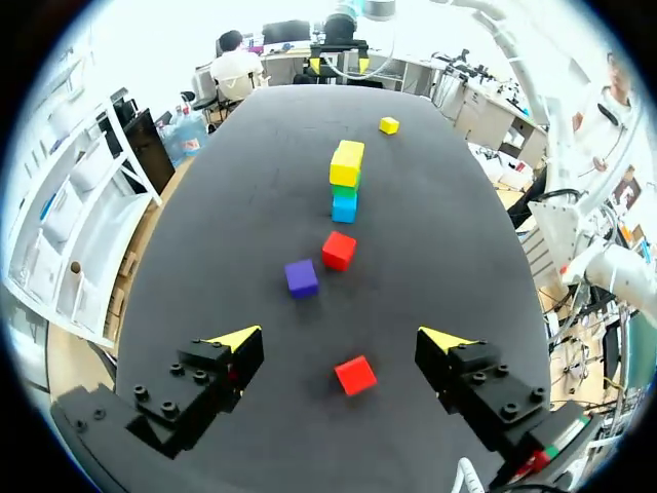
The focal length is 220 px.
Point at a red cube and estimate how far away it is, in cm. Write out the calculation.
Position in the image: (339, 249)
Opposite edges: (331, 267), (344, 235)
Apparent size = √((344 - 331)² + (267 - 235)²) = 35 px
True size ≈ 4.0 cm
Distance from the camera = focal length · true size / apparent size = 220 · 4.0 / 35 = 25.1 cm
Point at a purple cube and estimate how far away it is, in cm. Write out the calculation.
Position in the image: (302, 279)
Opposite edges: (298, 262), (306, 296)
Apparent size = √((306 - 298)² + (296 - 262)²) = 35 px
True size ≈ 3.8 cm
Distance from the camera = focal length · true size / apparent size = 220 · 3.8 / 35 = 23.9 cm
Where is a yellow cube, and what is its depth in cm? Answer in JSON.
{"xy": [347, 156], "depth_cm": 24.2}
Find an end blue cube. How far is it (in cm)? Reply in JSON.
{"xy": [345, 205], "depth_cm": 27.8}
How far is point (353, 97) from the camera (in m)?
0.575
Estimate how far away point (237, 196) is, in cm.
31.9
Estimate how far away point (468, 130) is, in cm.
156.7
